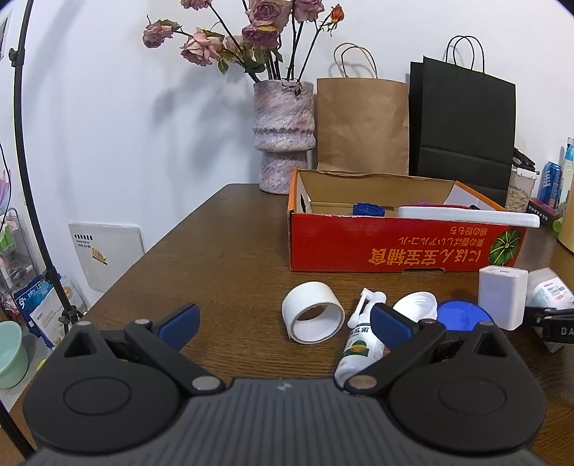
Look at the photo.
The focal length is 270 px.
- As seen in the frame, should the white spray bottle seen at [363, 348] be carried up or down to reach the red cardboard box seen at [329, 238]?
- Up
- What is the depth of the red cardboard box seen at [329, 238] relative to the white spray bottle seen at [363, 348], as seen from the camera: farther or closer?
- Farther
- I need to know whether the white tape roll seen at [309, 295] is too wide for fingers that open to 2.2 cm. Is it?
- Yes
